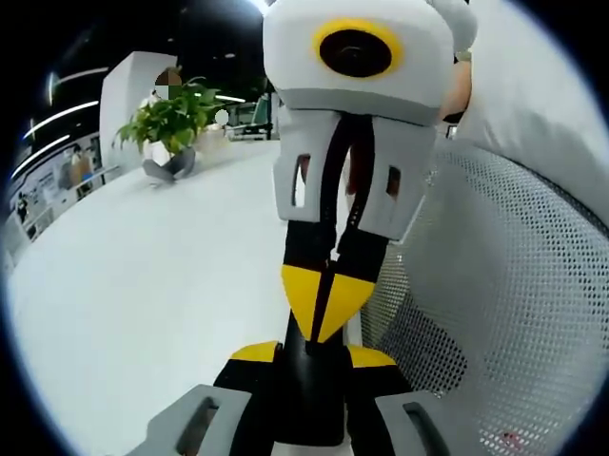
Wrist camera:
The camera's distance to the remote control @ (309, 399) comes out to 0.078 metres.
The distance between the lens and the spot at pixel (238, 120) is 4.691 metres.
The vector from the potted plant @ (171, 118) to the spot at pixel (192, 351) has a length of 0.603 metres.
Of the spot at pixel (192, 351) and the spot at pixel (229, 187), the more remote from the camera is the spot at pixel (229, 187).
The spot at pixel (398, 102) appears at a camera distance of 0.059 metres.
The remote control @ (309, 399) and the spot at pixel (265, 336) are 0.063 metres apart.
